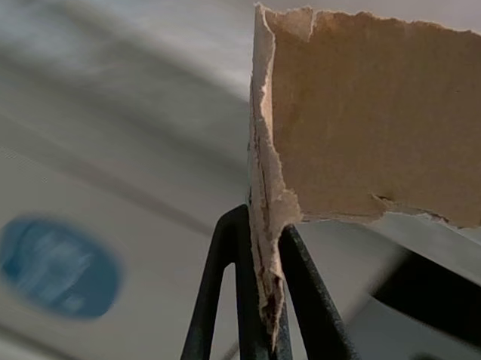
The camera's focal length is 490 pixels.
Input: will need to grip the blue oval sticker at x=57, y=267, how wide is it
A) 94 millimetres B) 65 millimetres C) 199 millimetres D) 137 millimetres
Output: A)
